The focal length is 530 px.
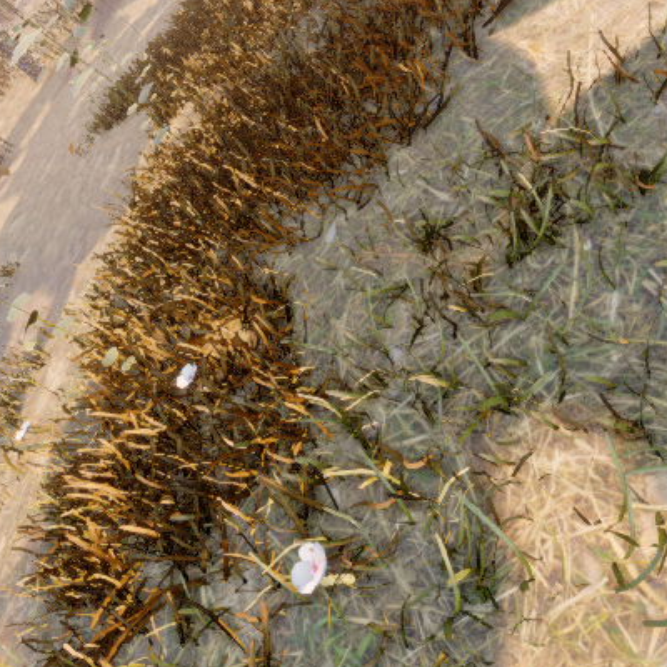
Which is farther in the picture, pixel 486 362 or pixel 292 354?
pixel 292 354

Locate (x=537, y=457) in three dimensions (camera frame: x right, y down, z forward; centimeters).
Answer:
(94, 56, 241)

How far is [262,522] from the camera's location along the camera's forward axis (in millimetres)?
3177

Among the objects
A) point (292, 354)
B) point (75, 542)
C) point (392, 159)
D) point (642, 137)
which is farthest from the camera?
point (392, 159)

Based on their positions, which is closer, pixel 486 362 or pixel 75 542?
pixel 486 362

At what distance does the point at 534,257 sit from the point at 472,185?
85 cm

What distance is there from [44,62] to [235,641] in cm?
2478

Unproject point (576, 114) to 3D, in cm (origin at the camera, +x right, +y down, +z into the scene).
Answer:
(139, -126, 283)

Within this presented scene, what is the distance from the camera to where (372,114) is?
15.6 ft

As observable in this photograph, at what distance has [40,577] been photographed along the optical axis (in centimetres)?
403

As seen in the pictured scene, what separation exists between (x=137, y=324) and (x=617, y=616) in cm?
492

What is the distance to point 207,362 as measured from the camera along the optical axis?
4332mm

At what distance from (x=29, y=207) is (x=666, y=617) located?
14792mm

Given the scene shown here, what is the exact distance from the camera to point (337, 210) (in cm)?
444

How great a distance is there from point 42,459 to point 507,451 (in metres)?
5.20

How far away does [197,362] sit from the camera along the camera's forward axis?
4.33 m

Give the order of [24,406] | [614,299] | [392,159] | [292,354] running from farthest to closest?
[24,406] → [392,159] → [292,354] → [614,299]

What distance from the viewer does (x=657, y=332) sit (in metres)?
2.26

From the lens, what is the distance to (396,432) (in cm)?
302

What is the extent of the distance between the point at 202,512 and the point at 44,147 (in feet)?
51.6

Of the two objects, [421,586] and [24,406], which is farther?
[24,406]

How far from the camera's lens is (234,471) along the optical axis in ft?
11.7

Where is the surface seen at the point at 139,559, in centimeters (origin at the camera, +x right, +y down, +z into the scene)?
(-122, 143, 373)
